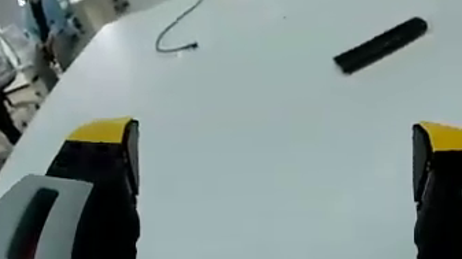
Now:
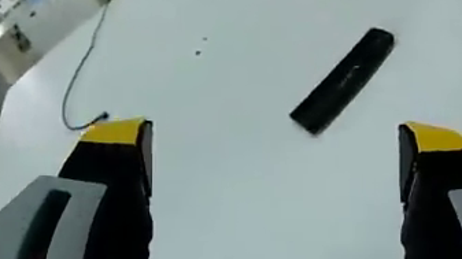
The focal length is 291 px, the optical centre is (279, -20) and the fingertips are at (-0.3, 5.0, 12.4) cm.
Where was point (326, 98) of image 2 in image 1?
[365, 52]
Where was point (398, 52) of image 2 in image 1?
[429, 38]
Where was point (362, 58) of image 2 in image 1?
[401, 34]
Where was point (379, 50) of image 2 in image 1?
[414, 31]
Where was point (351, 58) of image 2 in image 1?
[393, 32]
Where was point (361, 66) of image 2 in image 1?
[398, 39]
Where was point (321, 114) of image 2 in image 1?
[357, 61]
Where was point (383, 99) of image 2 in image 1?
[406, 63]
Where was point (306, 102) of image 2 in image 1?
[350, 52]
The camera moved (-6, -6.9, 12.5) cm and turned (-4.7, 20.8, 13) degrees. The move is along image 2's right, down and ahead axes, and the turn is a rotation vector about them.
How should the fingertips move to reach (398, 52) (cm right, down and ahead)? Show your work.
In image 1: (429, 38)
Lens distortion: too large to triangulate
Estimated depth ≈ 31.1 cm
Right of the camera ≈ 13.8 cm
Down from the camera ≈ 8.4 cm
Offset = (right, down, depth) - fingertips = (13.8, 8.4, 31.1) - (-0.3, 5.0, 12.4) = (14.1, 3.4, 18.7) cm
If I closed now, would that point be between the fingertips? no
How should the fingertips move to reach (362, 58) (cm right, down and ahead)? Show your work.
In image 1: (401, 34)
Lens distortion: too large to triangulate
Estimated depth ≈ 31.5 cm
Right of the camera ≈ 9.5 cm
Down from the camera ≈ 8.8 cm
Offset = (right, down, depth) - fingertips = (9.5, 8.8, 31.5) - (-0.3, 5.0, 12.4) = (9.8, 3.8, 19.1) cm
If I closed now, would that point be between the fingertips? no
